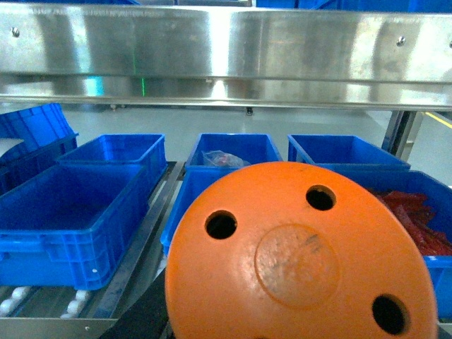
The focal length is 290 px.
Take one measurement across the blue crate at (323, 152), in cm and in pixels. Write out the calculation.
Physical size ≈ 39.5 cm
Endpoints: (288, 152), (388, 152)
Size in pixels = 388 - 288 = 100 px
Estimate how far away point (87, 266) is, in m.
0.632
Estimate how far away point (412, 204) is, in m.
0.893
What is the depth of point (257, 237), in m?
0.079
